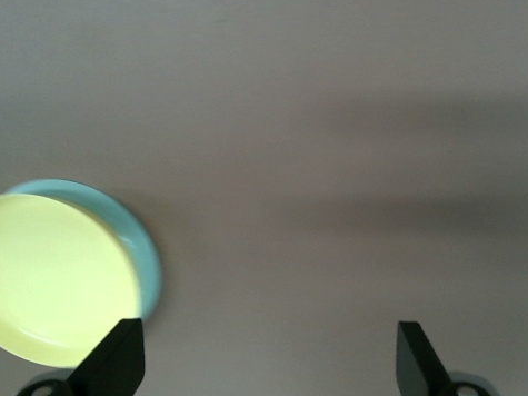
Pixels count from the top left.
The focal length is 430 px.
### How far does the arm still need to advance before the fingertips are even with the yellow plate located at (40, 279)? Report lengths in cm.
approximately 25.3 cm

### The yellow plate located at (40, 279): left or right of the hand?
left

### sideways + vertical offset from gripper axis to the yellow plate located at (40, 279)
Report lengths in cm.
left 24.7 cm; down 7.3 cm

